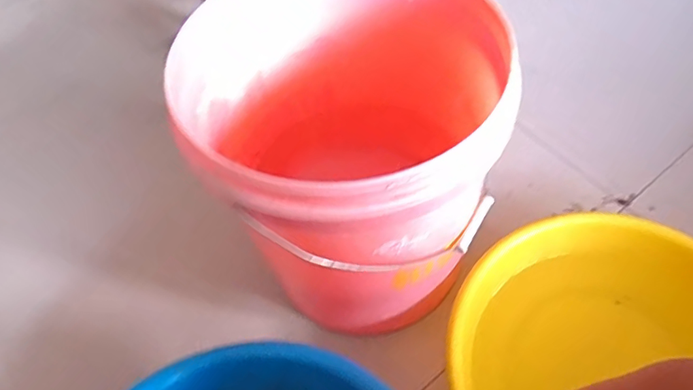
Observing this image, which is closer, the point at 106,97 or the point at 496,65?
the point at 496,65

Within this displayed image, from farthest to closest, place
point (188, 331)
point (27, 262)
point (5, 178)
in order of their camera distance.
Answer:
point (5, 178) → point (27, 262) → point (188, 331)

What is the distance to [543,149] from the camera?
0.80 metres

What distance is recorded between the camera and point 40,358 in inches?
28.23

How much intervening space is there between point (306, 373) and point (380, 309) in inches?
4.56

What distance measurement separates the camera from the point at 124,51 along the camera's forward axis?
3.400 ft

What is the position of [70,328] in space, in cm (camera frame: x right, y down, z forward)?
(-36.5, 17.8, 74.1)

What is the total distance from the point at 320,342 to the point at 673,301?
442mm

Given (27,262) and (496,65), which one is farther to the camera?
(27,262)

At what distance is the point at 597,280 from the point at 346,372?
35.6 cm

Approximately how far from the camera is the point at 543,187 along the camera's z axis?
2.526 feet

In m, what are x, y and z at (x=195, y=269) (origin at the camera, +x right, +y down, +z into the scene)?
(-0.212, 0.105, 0.767)

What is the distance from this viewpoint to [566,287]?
65.9cm

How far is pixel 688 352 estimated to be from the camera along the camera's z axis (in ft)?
2.03

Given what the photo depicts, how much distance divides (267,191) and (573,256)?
43.9 cm

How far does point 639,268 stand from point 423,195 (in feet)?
1.27

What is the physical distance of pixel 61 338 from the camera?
73.3cm

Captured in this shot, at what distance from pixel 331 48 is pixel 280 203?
1.014 ft

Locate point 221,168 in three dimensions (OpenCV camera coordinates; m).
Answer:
(-0.090, -0.020, 0.390)

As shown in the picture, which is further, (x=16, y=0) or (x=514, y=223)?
(x=16, y=0)

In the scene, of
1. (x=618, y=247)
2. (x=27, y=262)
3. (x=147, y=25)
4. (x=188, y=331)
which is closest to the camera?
(x=618, y=247)

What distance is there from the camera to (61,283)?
0.79m

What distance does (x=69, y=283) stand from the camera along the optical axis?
0.79 m
